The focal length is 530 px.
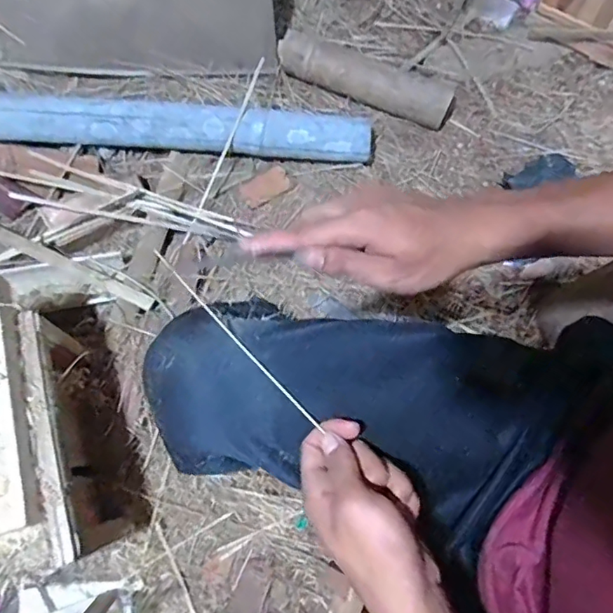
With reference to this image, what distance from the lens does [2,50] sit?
93.8cm

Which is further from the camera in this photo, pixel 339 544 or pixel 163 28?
pixel 163 28

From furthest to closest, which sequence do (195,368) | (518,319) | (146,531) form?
(518,319) > (146,531) > (195,368)

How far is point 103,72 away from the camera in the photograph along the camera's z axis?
0.977 metres

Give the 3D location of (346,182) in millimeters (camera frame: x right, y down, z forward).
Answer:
(75, -231, 988)

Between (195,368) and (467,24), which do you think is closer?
(195,368)

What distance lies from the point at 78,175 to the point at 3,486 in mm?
552

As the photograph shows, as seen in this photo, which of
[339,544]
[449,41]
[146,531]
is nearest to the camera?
[339,544]

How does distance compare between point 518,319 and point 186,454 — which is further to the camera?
point 518,319

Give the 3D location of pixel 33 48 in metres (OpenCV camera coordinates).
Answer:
(-0.485, -0.459, 0.946)

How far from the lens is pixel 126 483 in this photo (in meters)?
0.772

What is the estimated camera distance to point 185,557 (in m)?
0.785

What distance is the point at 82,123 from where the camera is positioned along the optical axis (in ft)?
2.929

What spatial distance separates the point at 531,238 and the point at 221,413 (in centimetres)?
24.5

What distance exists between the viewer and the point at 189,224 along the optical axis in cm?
91.5

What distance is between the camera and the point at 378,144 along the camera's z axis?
3.291ft

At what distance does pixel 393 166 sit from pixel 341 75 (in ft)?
0.646

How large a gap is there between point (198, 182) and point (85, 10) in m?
0.348

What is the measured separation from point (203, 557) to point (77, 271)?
483 mm

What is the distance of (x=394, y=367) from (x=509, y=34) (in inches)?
35.91

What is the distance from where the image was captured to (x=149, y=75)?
972 mm

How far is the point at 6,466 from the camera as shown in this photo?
557 millimetres

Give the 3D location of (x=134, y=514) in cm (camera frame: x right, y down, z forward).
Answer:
(-24.6, 29.7, 76.1)
